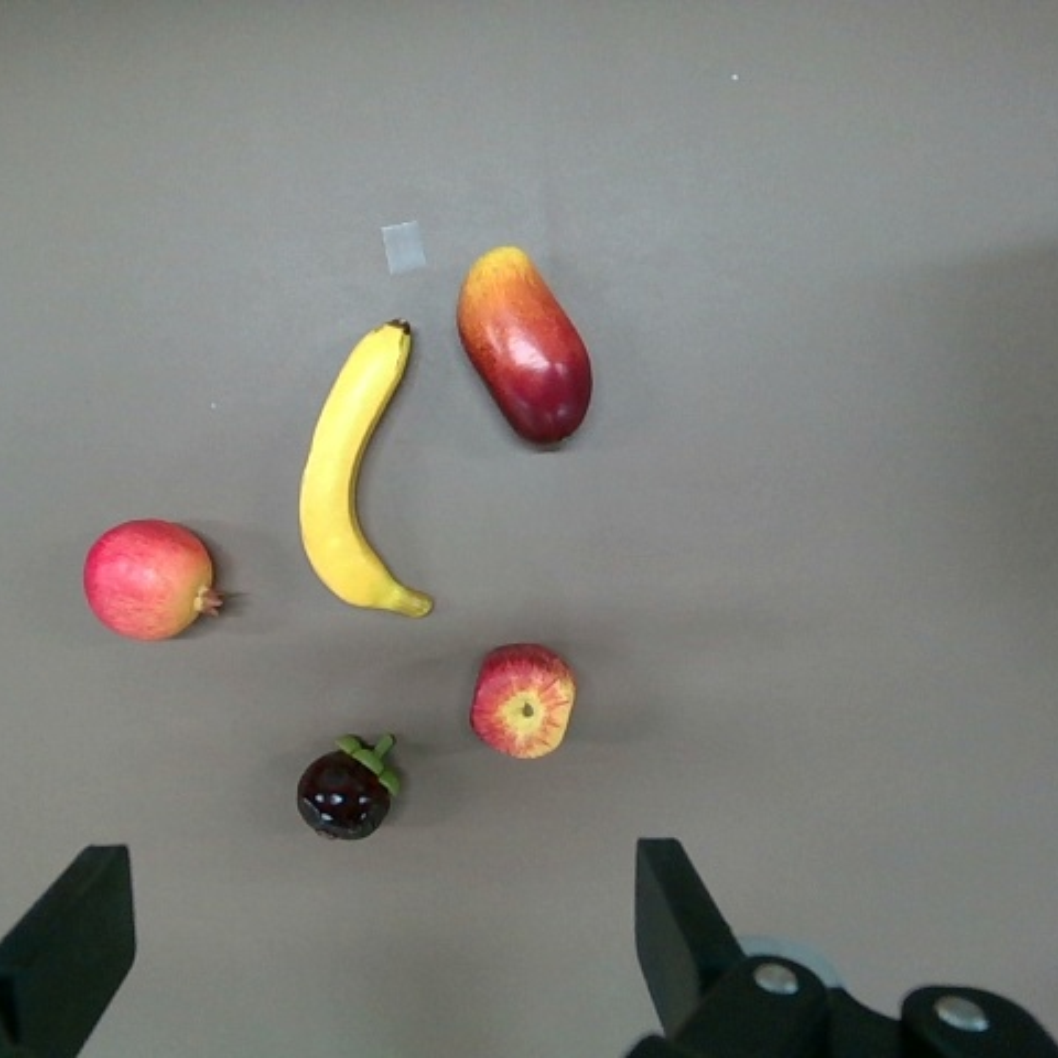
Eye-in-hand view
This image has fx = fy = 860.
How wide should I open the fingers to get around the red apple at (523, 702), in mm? approximately 62mm
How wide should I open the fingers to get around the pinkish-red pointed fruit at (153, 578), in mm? approximately 78mm
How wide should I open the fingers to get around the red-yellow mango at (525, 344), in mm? approximately 63mm
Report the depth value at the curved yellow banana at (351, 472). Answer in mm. approximately 545mm
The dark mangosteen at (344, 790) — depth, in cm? approximately 54.8cm
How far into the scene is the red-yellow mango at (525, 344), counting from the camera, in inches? approximately 19.5in
